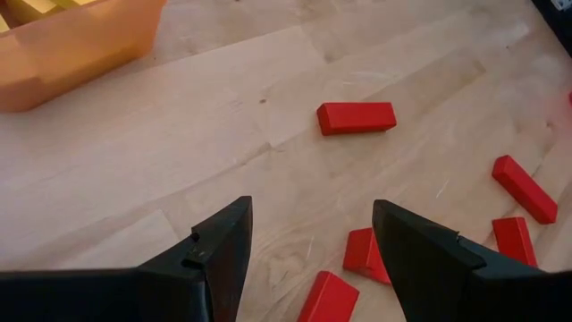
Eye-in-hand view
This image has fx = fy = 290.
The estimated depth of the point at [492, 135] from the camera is 0.360 m.
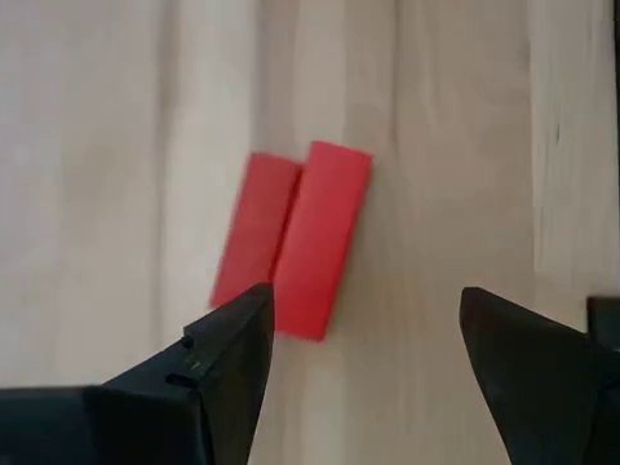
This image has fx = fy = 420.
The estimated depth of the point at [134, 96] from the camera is 0.222 m.
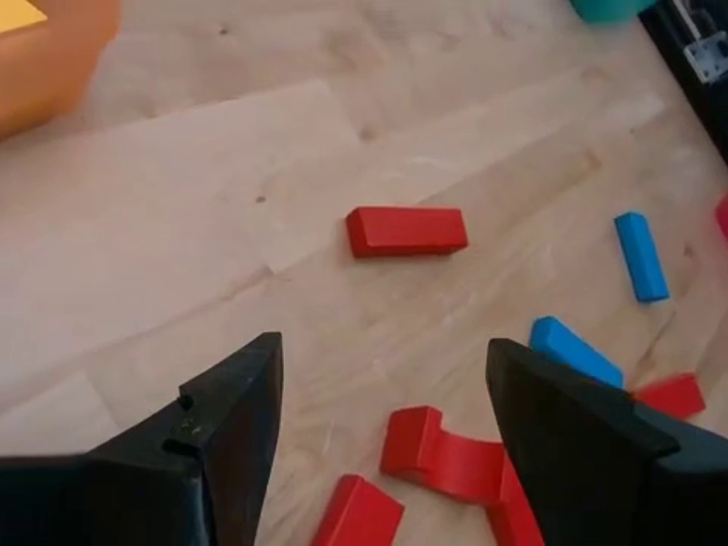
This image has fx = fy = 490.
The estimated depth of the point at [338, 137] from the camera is 0.296 m.
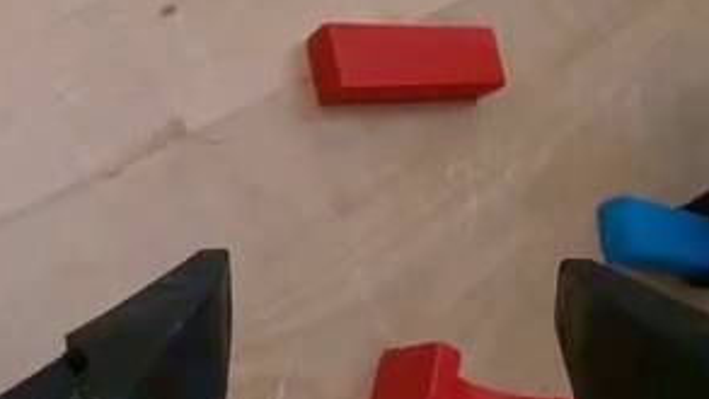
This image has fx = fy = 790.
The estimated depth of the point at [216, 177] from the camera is 0.240 m.
